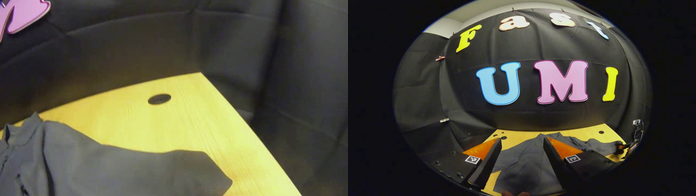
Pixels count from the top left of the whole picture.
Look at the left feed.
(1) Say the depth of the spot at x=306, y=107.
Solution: Approx. 32.4 centimetres.
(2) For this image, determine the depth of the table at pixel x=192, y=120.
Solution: Approx. 28.7 centimetres.
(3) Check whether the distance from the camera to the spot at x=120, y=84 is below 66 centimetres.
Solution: Yes.
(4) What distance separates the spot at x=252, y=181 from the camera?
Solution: Approx. 15.5 centimetres.
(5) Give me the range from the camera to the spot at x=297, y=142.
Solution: Approx. 34.3 centimetres.
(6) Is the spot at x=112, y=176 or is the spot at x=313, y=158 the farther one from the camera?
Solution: The spot at x=313, y=158.
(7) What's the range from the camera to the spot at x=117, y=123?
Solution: Approx. 31.8 centimetres.
